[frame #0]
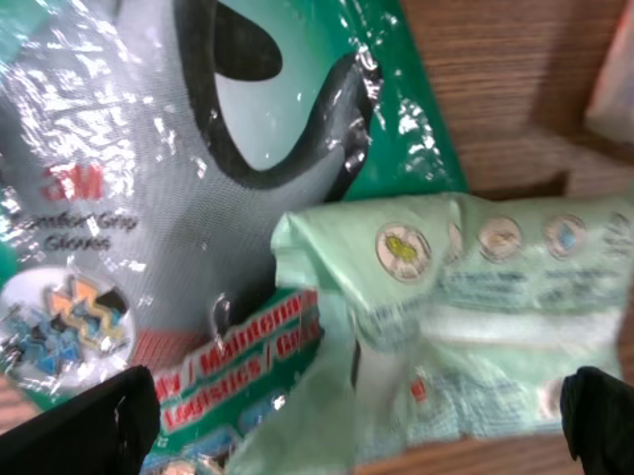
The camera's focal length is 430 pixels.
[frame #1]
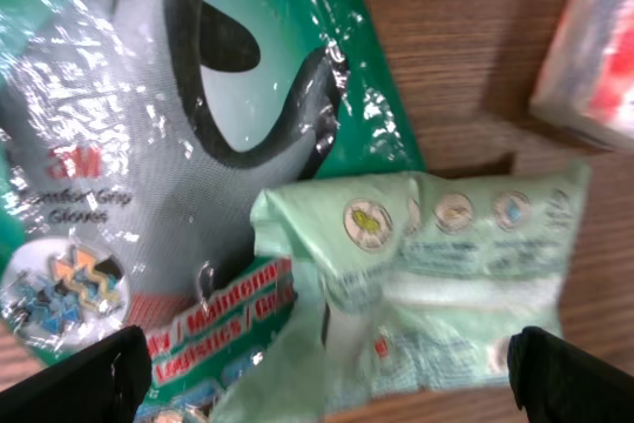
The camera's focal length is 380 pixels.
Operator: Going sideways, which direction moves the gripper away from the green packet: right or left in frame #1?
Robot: Left
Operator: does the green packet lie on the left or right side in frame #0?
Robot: Right
